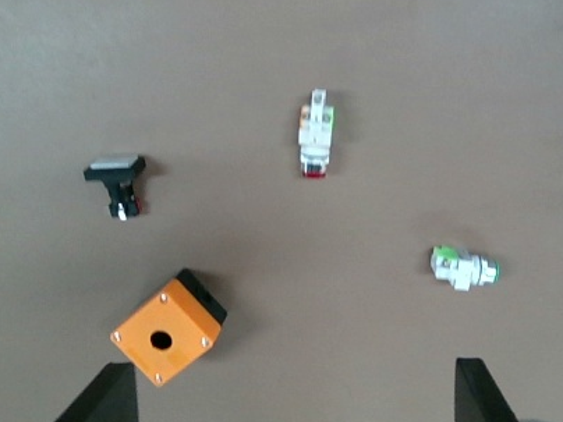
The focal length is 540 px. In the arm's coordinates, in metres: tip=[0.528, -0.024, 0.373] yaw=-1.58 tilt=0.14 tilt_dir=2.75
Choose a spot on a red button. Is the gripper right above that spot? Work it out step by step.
Red button: at (317, 131)
Where the gripper would land: (342, 148)
Gap right in the image ≈ -0.022 m
Gap up in the image ≈ 0.022 m
Image right, in the arm's axes = (cos(yaw), sin(yaw)) = (cos(-1.58), sin(-1.58)) = (-0.009, -1.000)
Image up, in the arm's axes = (-sin(yaw), cos(yaw)) = (1.000, -0.009)
Move = gap right · image right + gap up · image up = -0.022 · (-0.009, -1.000) + 0.022 · (1.000, -0.009) = (0.022, 0.022) m
Goal = tip + move = (0.528, -0.024) + (0.022, 0.022) = (0.550, -0.002) m
Length of the move = √(0.022² + 0.022²) = 0.031 m
Lined up (within 0.02 m)? 0.031 ≥ 0.02, so no
